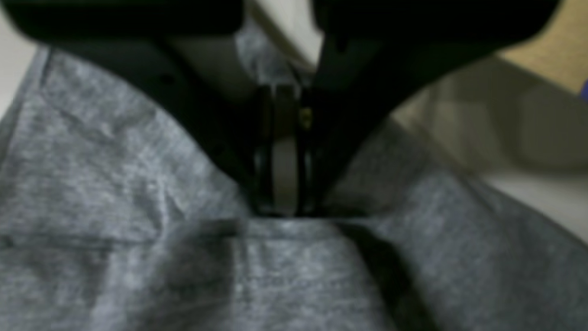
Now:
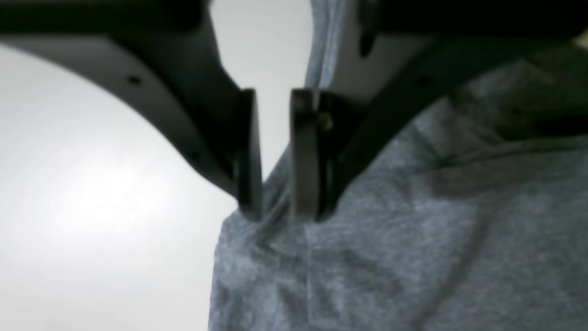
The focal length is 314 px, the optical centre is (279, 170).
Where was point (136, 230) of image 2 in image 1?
out of view
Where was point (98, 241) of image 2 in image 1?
out of view
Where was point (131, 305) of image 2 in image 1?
out of view
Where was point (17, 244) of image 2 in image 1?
out of view
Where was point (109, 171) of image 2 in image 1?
out of view
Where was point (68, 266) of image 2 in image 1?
out of view
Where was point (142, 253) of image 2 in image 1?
out of view
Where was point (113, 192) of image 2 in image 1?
out of view
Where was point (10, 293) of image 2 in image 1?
out of view
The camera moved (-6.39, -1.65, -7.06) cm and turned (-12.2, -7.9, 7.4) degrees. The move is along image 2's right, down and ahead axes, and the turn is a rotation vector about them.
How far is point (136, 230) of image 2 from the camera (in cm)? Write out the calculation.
In image 1: out of view, so can't triangulate
Estimated depth: about 22.2 cm
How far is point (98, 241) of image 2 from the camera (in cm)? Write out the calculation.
In image 1: out of view, so can't triangulate
Estimated depth: about 22.7 cm
